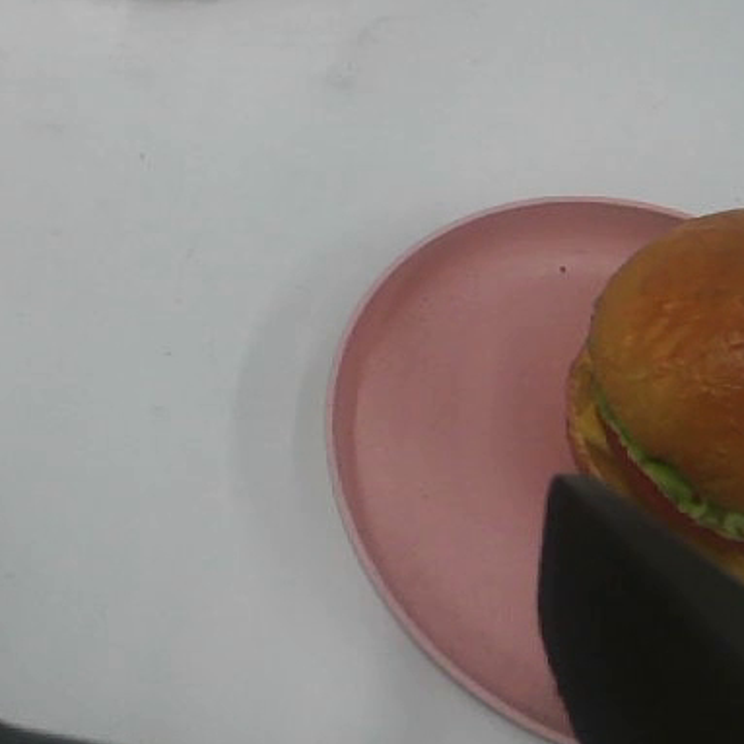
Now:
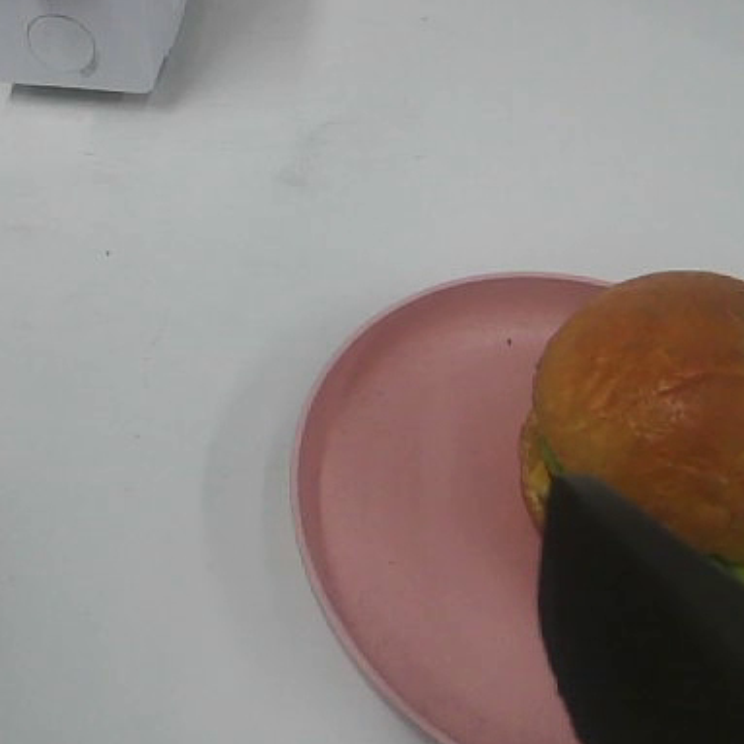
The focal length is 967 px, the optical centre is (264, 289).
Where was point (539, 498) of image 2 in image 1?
[585, 441]
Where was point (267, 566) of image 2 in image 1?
[296, 493]
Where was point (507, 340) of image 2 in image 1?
[561, 268]
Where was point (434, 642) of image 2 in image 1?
[465, 580]
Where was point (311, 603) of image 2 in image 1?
[340, 533]
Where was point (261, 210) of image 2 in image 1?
[304, 115]
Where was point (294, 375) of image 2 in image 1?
[332, 295]
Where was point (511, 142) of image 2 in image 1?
[579, 48]
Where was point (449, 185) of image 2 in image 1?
[508, 94]
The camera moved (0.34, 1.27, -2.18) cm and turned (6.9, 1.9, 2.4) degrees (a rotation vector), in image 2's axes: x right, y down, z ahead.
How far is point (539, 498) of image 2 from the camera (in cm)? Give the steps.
Match in image 1: (585, 441)
Lens distortion: small
With the camera's turn undone = (585, 441) rotated by (-6.9, -1.9, -2.4) degrees = (566, 548)
Shift in y = 548 - 498 = 50 px
Pixels from centre = 548 - 289 = 259 px
Depth = (focal length × move down - pixels from centre × move ahead) / shift = (967 × 1.27 - 259 × (-2.18)) / 50 = (1228.09 - (-564.62)) / 50 = 1792.71 / 50 = 35.9 cm
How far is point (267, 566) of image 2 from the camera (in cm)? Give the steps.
Match in image 1: (296, 493)
Lens distortion: small
With the camera's turn undone = (296, 493) rotated by (-6.9, -1.9, -2.4) degrees = (276, 617)
Shift in y = 617 - 566 = 51 px
Pixels from centre = 617 - 289 = 328 px
Depth = (focal length × move down - pixels from centre × move ahead) / shift = (967 × 1.27 - 328 × (-2.18)) / 51 = (1228.09 - (-715.04)) / 51 = 1943.13 / 51 = 38.1 cm
